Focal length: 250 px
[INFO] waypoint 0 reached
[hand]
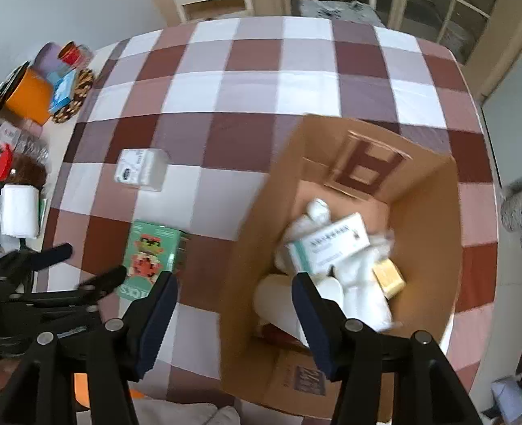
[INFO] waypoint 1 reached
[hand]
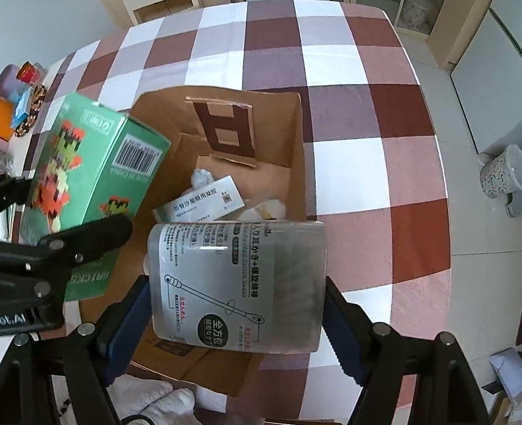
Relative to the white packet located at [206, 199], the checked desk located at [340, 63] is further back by 99 millimetres.
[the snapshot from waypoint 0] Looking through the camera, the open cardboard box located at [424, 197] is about 213 millimetres away.
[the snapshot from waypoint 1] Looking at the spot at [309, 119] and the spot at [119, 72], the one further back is the spot at [119, 72].
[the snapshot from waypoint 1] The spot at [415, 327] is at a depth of 261 millimetres.
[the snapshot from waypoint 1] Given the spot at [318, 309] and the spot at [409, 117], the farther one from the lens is the spot at [409, 117].
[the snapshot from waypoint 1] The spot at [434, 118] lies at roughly 965 millimetres from the camera.
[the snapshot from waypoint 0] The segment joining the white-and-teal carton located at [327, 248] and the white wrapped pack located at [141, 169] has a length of 283 millimetres.
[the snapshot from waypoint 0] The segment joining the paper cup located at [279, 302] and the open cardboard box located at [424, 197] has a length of 183 millimetres.
